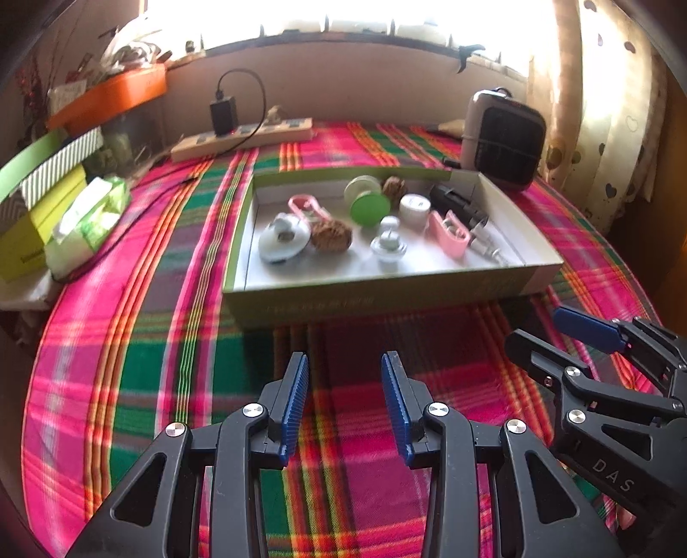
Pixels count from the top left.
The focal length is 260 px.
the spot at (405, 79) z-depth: 429 mm
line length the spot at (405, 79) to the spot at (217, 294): 578 mm
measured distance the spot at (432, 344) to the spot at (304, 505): 115 mm
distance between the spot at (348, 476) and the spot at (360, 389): 47 mm
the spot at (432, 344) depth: 152 mm
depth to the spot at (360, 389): 134 mm
